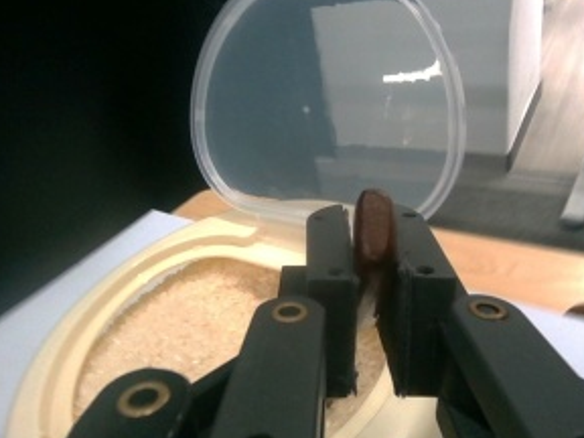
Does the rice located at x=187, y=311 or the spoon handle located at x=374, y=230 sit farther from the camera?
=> the rice
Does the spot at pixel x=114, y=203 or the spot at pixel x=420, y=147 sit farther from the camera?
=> the spot at pixel x=114, y=203
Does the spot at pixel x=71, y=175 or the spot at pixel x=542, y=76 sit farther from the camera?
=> the spot at pixel x=542, y=76
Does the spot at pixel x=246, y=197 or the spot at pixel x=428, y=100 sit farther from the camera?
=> the spot at pixel x=246, y=197
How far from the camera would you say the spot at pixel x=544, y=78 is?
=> 216.3 cm
